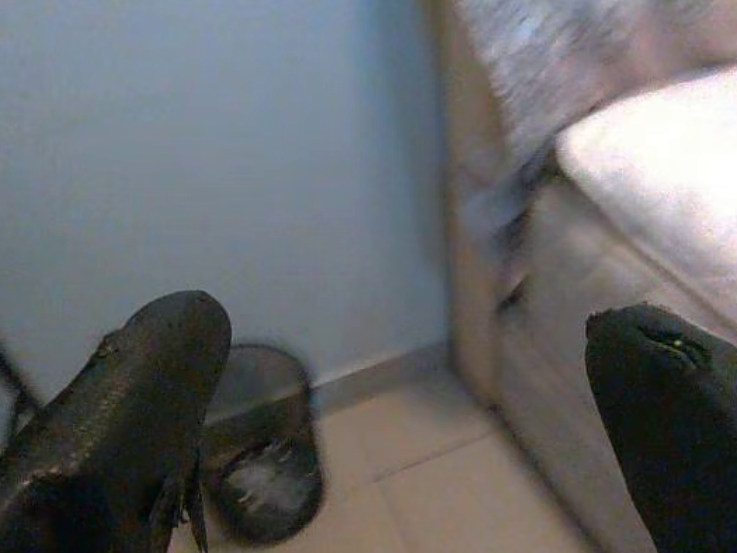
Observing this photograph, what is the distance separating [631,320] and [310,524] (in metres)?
0.924

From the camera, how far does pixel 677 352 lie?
0.078m

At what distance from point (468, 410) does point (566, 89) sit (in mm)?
572

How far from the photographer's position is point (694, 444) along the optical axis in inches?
2.84

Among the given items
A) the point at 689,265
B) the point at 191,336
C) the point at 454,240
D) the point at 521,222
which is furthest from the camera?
the point at 454,240

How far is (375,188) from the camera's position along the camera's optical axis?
0.905 metres

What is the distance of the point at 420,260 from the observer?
999 mm

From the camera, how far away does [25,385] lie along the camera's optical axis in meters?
0.791

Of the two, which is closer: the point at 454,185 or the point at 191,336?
the point at 191,336

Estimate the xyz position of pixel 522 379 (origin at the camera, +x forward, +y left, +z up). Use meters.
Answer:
(0.848, -0.228, -0.153)

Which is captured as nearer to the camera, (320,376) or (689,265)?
(689,265)

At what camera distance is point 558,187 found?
0.642 m

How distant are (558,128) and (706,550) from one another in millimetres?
657

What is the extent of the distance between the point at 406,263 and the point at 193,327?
0.908m

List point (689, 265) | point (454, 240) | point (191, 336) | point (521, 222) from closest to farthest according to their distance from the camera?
1. point (191, 336)
2. point (689, 265)
3. point (521, 222)
4. point (454, 240)

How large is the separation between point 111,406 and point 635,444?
0.073m

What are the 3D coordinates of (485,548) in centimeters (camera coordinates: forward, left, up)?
(84.6, -17.3, -40.3)

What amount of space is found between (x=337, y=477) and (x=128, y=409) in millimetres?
955

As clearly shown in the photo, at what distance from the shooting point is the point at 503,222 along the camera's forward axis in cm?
72.5

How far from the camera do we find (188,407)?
8.2 centimetres

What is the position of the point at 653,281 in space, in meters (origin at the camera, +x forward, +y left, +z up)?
(0.521, -0.258, -0.005)

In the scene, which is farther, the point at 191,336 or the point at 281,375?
the point at 281,375

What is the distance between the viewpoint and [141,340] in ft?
0.255
